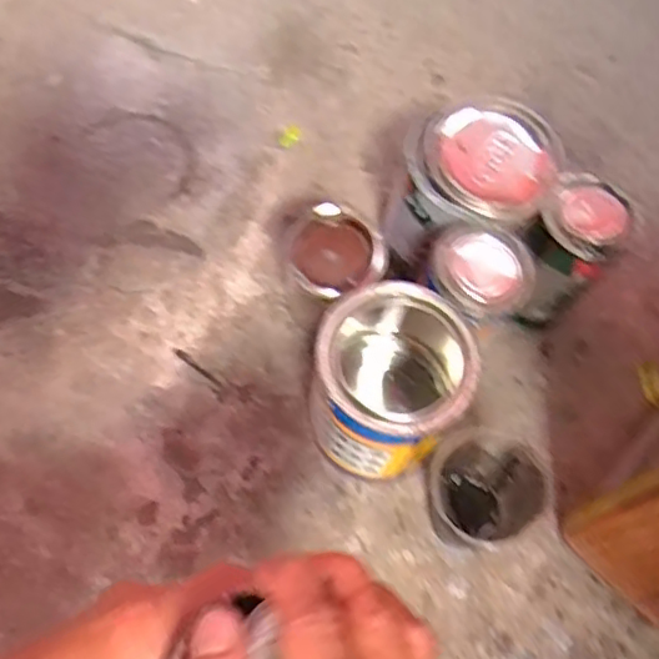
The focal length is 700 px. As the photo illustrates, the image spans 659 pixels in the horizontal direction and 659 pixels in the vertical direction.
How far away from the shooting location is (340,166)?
0.667 m

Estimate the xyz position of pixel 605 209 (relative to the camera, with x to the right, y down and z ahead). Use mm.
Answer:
(203, -88, 515)

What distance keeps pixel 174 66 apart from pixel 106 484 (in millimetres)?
405

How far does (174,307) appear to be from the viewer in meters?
0.610

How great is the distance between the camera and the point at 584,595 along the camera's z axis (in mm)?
519

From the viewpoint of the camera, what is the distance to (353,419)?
0.448 meters

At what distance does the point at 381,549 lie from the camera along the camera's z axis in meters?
0.530

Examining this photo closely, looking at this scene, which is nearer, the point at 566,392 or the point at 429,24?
the point at 566,392

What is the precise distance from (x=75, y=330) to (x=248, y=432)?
171 millimetres

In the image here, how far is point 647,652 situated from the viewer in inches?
19.85

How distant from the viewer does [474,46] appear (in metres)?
0.723

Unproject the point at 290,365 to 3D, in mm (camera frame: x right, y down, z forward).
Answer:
(-33, 29, 581)

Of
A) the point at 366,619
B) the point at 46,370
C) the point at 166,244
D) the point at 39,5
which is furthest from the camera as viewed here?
the point at 39,5

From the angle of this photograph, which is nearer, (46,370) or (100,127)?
(46,370)

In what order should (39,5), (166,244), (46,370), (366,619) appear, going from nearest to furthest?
1. (366,619)
2. (46,370)
3. (166,244)
4. (39,5)

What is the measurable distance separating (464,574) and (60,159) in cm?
50.0

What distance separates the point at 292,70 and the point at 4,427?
1.382 ft

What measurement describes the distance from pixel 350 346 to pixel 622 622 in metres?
0.284

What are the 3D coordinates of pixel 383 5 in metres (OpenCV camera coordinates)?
(0.056, -0.334, 0.723)

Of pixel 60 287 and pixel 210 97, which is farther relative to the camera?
pixel 210 97

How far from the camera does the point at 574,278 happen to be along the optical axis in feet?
1.749

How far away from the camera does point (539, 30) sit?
735 millimetres

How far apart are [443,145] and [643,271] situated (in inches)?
9.85
